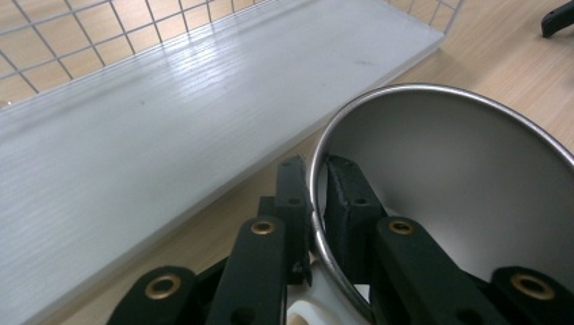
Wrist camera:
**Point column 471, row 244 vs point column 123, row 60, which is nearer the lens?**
Going with point column 471, row 244.

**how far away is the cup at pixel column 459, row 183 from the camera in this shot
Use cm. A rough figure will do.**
Approximately 16 cm.

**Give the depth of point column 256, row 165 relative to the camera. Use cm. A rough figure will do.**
I'd estimate 20 cm.

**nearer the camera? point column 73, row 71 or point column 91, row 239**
Point column 91, row 239.

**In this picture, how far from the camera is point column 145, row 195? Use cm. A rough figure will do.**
Estimated at 18 cm.

